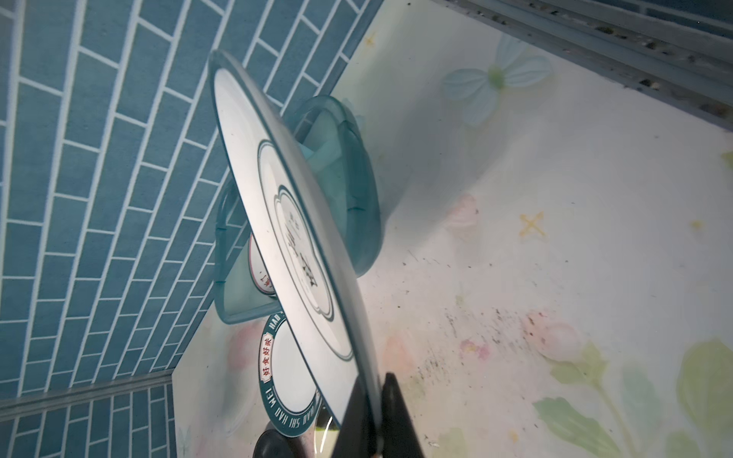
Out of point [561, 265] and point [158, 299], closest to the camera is point [561, 265].
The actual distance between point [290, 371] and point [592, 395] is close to 40.4 cm.
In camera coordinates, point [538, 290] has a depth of 23.1 cm.
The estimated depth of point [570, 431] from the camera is 20.5 cm.
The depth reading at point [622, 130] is 20.9 cm.
